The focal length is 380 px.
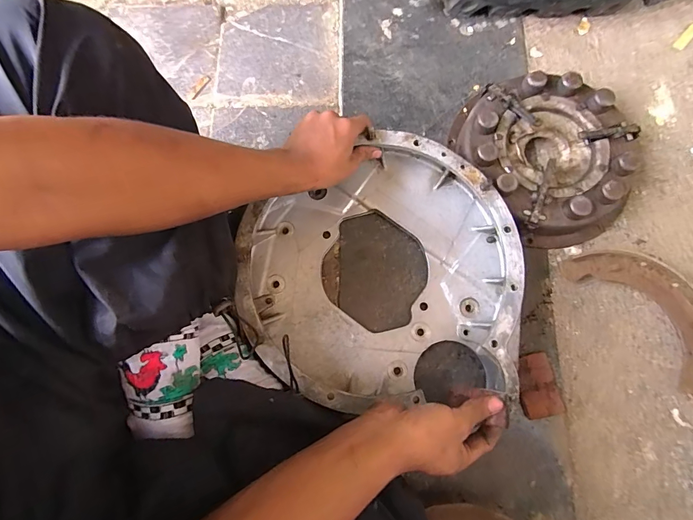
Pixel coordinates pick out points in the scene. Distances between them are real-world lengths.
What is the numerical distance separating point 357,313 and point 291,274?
0.11m

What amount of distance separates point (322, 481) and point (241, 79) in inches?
23.06

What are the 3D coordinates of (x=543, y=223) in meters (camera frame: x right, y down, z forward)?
(0.257, -0.048, 0.496)

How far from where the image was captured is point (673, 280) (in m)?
0.48

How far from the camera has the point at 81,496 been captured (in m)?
0.33

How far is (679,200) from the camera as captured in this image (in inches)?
21.42

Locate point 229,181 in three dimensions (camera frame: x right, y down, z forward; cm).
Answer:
(-10.6, -7.1, 34.4)

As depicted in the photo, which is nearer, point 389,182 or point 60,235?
point 60,235

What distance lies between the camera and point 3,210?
221 mm

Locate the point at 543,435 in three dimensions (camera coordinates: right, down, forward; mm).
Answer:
(251, 223, 483)

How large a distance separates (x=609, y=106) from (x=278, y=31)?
519 millimetres

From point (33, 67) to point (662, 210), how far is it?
2.412 feet

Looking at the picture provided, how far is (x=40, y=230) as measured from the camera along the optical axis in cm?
24.3

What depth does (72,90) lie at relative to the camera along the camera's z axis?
294mm

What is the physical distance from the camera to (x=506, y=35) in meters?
0.61

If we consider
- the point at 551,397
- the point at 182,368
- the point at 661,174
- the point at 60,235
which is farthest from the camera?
the point at 661,174

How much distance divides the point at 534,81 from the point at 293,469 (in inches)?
22.18

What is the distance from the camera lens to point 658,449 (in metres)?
0.47

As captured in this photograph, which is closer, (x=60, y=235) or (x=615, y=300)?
(x=60, y=235)

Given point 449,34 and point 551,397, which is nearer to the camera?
point 551,397

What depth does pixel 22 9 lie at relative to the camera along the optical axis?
0.28 meters

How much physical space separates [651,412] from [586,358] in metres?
0.10

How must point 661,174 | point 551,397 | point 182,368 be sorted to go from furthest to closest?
1. point 661,174
2. point 551,397
3. point 182,368
